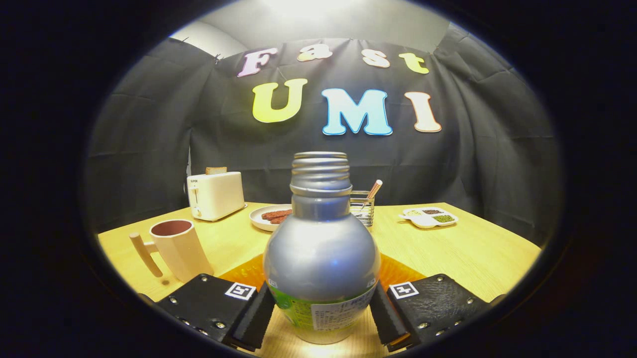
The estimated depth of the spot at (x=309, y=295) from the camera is 60mm.
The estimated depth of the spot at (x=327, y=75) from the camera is 699mm.
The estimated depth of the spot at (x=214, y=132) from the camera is 800mm.
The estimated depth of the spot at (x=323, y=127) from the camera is 728mm.
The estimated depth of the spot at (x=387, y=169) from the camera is 706mm.
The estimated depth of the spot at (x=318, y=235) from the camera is 72mm.
